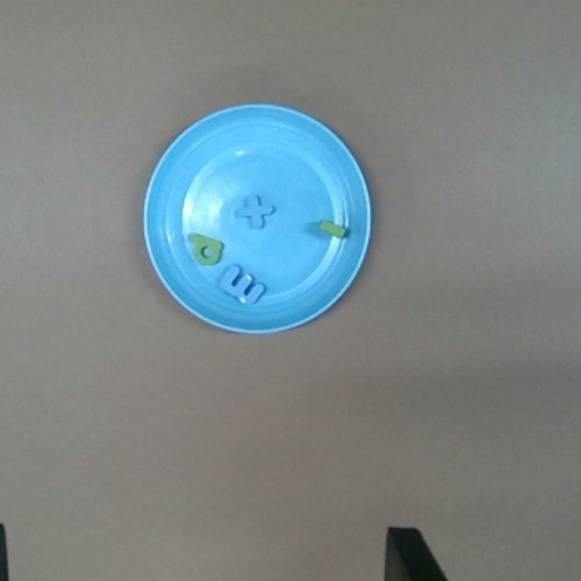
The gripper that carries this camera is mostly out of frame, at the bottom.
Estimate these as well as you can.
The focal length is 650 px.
tool tip to the blue plate located at <258, 218> along axis (centimetres):
43
the blue plate located at <258, 218> left/right of gripper:
right
